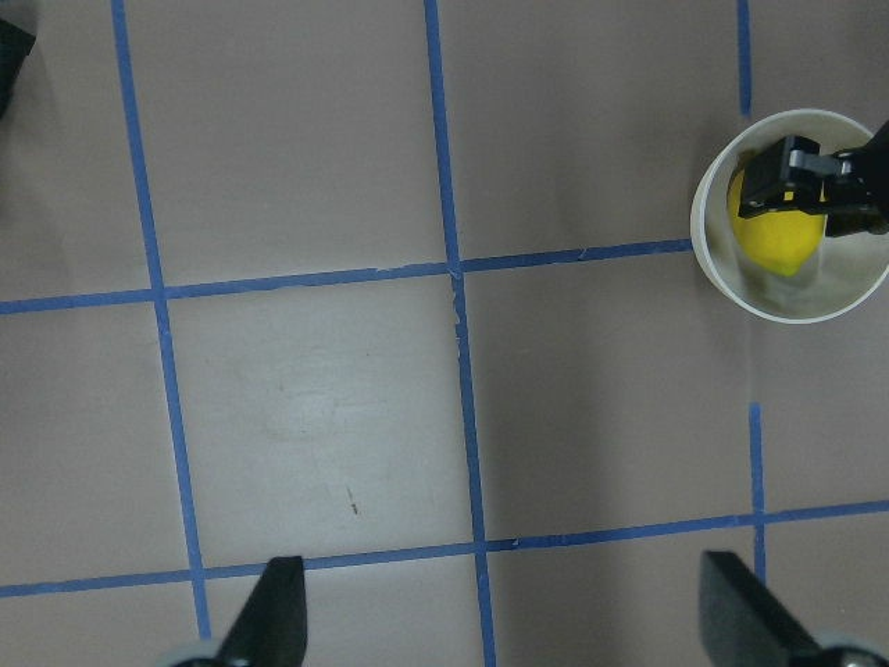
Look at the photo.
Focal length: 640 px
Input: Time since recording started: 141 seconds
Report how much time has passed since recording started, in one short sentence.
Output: 141 seconds have passed since recording started.
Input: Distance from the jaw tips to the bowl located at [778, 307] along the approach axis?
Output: 335 mm
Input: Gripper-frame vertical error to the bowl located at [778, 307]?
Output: up by 42 mm
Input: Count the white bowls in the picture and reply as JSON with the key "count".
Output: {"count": 1}
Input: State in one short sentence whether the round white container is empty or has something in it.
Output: The round white container has a yellow object in it.
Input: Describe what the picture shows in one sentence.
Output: A pale surface marked with a grid of blue lines is seen from above, with a white bowl at the right holding a yellow object beneath a black mechanical part, and dark gripper fingers at the bottom edge.
